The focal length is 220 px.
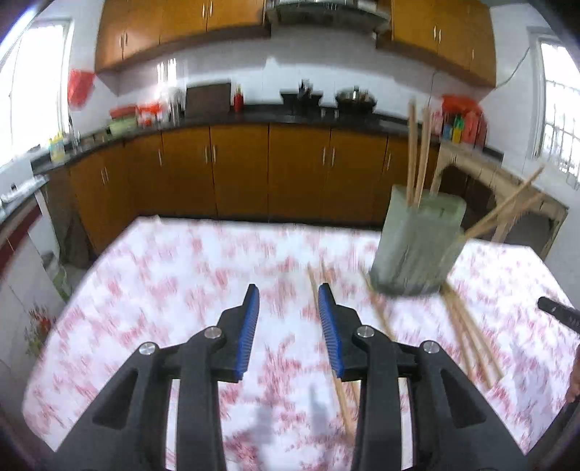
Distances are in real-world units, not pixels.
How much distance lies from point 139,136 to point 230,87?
0.836 m

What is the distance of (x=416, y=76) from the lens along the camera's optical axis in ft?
4.468

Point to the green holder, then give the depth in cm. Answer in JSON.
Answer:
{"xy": [417, 243], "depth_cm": 24.6}

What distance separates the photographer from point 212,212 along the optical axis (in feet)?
5.216

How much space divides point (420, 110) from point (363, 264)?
1992 mm

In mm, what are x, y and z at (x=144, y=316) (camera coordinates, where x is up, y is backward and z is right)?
(-109, -246, -200)

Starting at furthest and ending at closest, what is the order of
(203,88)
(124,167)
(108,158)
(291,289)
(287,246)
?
(203,88) → (124,167) → (108,158) → (287,246) → (291,289)

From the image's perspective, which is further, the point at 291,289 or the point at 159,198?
the point at 159,198

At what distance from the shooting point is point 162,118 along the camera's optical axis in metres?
1.582

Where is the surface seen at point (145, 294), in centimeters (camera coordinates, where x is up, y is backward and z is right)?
(-8.7, -27.7, -21.6)

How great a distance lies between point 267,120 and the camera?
1217mm

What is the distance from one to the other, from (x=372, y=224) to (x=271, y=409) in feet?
5.271

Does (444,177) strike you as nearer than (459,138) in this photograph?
Yes

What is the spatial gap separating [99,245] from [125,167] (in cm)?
62.9

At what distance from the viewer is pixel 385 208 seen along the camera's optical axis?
1.525 m

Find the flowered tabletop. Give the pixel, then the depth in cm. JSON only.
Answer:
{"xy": [181, 283], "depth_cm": 30.5}

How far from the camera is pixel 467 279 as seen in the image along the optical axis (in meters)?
0.330

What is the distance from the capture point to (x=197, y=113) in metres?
1.583

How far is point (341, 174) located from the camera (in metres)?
1.393
